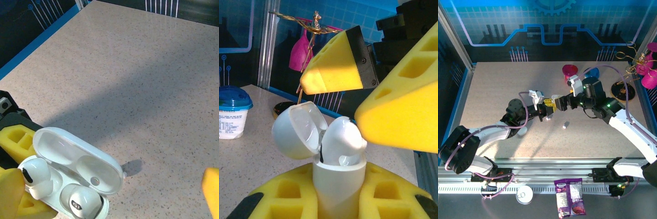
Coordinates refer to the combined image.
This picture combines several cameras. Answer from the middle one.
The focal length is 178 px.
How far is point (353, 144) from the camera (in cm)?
6.2
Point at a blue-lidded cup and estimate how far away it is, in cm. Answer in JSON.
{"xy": [227, 112], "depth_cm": 39.2}
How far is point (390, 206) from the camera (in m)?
0.056
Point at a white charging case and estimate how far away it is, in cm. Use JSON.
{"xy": [338, 180], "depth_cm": 6.0}
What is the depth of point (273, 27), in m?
0.705
